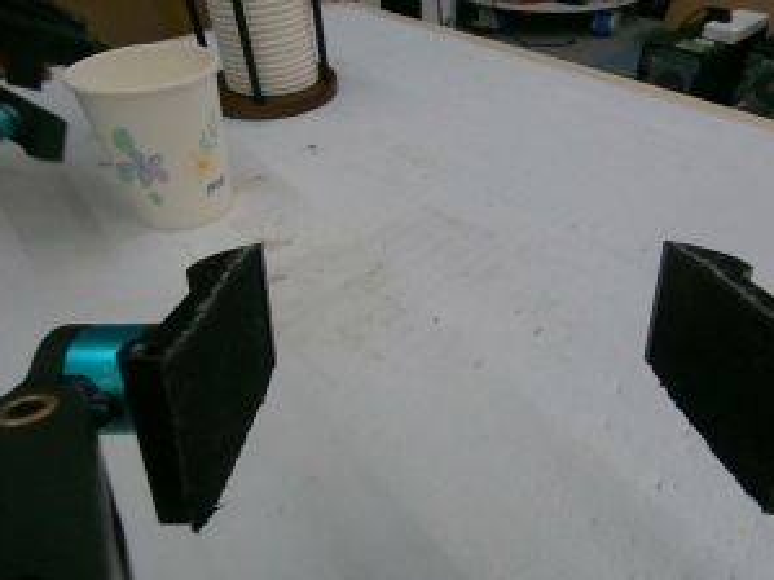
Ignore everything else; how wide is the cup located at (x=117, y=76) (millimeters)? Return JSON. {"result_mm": 59}
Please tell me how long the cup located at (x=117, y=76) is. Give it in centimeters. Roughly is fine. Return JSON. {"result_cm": 10}
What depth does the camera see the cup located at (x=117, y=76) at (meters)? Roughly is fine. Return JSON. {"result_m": 0.30}
